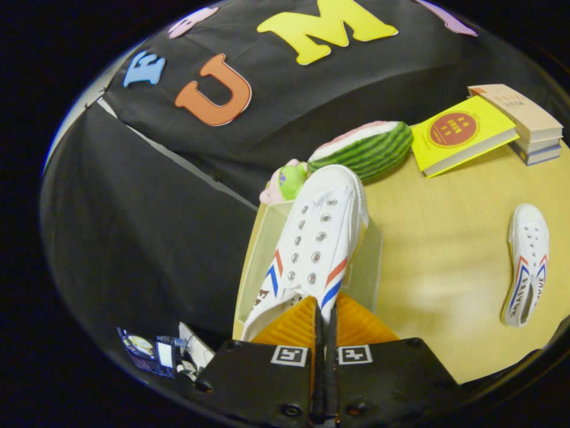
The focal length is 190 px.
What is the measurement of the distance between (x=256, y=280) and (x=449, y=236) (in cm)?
38.4

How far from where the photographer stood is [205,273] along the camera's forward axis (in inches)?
33.68

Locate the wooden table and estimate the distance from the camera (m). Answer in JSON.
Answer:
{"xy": [450, 238], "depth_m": 0.251}

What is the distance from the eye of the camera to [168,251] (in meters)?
0.752

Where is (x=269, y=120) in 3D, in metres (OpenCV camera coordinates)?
(-0.073, -0.384, 0.620)

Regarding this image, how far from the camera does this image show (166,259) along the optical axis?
2.404 feet

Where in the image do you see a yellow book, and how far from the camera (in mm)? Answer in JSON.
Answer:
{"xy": [463, 140], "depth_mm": 236}

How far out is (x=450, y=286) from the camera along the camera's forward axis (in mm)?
201

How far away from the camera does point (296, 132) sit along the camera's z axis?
2.108 ft

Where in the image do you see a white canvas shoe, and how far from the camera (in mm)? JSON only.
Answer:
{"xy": [314, 243], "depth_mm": 147}

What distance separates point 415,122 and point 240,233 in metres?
1.025

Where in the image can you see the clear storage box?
(369, 262)

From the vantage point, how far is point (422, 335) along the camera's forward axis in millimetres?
183

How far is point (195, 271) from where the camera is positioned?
82.0cm

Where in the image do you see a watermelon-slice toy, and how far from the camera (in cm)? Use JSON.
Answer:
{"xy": [367, 149], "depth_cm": 36.9}

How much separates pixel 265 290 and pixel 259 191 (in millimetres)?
882

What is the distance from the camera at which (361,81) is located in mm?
401

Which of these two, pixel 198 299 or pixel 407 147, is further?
pixel 198 299

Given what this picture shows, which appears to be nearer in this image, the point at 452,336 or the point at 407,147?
the point at 452,336

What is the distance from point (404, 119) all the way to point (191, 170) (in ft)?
3.266

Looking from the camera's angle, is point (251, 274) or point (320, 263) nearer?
point (320, 263)

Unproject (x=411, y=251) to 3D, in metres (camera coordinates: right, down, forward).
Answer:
(0.239, 0.083, 0.302)
